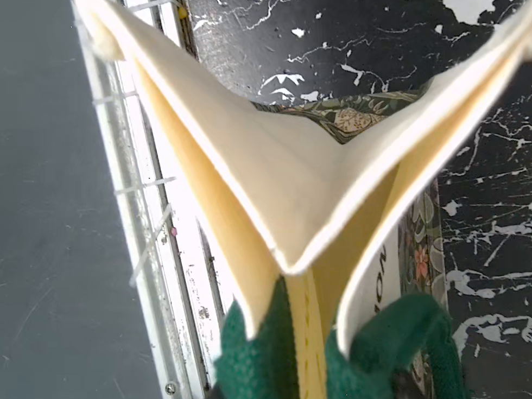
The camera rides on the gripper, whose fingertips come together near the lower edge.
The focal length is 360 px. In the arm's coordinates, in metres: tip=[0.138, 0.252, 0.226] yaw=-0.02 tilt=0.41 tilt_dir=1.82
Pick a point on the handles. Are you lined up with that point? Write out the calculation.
Handles: pixel (260, 357)
Going straight down, the gripper lands at: (317, 389)
Gap right in the image ≈ -0.008 m
Gap up in the image ≈ 0.020 m
Image right, in the arm's axes = (cos(yaw), sin(yaw)) = (cos(-0.02), sin(-0.02)) = (1.000, -0.020)
Image up, in the arm's axes = (-sin(yaw), cos(yaw)) = (0.020, 1.000)
Move = gap right * image right + gap up * image up = -0.008 * (1.000, -0.020) + 0.020 * (0.020, 1.000) = (-0.008, 0.020) m
Goal = tip + move = (0.138, 0.252) + (-0.008, 0.020) = (0.130, 0.272) m
Length of the move = sqrt((-0.008)^2 + 0.020^2) = 0.022 m
Lined up (within 0.02 m)? 0.022 >= 0.02, so no
